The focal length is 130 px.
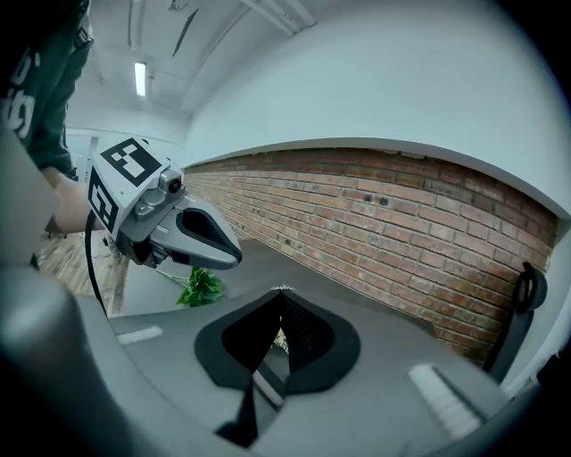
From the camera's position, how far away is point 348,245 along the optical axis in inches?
24.29

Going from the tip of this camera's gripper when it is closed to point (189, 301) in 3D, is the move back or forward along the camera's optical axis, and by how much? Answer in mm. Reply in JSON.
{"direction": "forward", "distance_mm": 199}

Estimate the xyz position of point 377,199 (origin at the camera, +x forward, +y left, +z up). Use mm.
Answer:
(529, -423, 117)

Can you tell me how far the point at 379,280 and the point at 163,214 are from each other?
0.743 metres

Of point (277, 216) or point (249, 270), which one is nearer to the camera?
point (249, 270)

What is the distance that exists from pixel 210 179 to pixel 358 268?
2.034 meters

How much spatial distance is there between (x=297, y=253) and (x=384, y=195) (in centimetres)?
56.1

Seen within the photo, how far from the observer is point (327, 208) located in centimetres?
68.8

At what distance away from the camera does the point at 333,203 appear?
66.8cm

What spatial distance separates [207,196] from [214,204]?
0.331 m

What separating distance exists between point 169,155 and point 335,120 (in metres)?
4.275

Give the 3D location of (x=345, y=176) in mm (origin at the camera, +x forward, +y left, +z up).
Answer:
(620, -311, 247)

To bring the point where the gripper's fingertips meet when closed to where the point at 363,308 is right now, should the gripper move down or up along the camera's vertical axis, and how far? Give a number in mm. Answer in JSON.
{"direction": "down", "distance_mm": 288}

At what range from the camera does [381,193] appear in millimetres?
517

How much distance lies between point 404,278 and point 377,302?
6.42 inches

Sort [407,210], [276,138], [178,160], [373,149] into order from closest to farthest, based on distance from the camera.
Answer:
1. [407,210]
2. [373,149]
3. [276,138]
4. [178,160]

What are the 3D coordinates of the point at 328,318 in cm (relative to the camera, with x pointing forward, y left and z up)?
(6.5, -2.5, -5.2)

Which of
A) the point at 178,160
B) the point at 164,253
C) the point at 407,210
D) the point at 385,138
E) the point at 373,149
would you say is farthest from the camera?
the point at 178,160

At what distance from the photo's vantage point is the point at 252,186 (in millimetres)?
1098

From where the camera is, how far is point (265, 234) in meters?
0.993

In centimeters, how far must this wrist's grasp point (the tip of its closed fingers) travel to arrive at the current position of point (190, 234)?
11.0

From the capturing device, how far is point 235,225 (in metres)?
1.278

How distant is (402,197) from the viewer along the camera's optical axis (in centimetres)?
45.8

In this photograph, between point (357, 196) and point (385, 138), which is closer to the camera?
point (385, 138)

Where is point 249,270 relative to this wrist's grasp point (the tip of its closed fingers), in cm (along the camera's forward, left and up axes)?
(49.3, 15.2, -15.8)

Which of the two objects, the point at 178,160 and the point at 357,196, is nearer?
the point at 357,196

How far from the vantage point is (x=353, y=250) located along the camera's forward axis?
60.0cm
